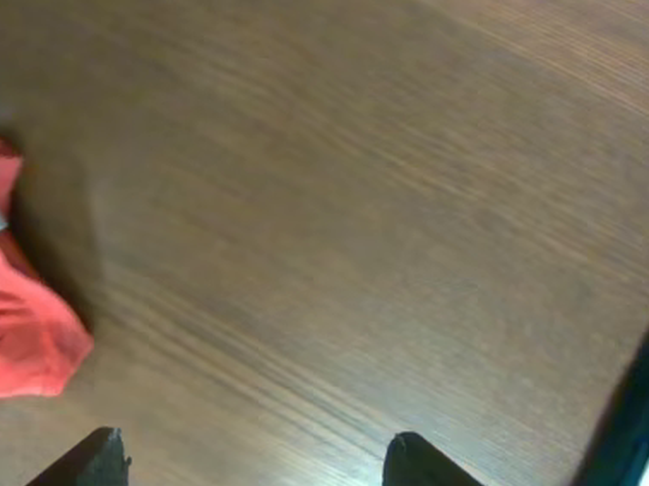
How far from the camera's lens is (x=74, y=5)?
0.340m

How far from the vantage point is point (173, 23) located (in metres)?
0.346

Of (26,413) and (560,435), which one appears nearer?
(26,413)

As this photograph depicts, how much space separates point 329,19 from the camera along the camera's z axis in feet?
1.165

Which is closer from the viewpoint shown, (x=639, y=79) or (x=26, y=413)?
(x=26, y=413)

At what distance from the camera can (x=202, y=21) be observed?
0.348 metres

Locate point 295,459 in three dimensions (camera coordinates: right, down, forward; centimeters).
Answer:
(-2.0, 14.3, 36.4)

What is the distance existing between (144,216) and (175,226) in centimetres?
2.1

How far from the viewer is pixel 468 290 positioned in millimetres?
370

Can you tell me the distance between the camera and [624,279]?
0.379 meters

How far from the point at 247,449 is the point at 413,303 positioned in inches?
5.70

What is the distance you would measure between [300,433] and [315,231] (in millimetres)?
133

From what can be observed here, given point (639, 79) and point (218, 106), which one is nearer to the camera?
point (218, 106)

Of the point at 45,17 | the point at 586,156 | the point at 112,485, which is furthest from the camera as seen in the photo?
the point at 586,156

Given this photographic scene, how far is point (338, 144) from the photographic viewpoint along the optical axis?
35.9 cm

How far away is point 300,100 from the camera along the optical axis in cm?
35.6

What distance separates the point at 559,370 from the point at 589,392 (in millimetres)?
25

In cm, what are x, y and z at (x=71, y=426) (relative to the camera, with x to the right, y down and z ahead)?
(-16.9, 12.3, 35.0)

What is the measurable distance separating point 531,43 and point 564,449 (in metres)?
0.261

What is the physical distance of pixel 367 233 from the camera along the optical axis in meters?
0.363

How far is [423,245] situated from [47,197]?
0.806ft

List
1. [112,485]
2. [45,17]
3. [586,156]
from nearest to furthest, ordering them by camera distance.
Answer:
[112,485] → [45,17] → [586,156]

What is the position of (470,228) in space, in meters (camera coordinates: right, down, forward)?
(0.091, -0.009, 0.369)
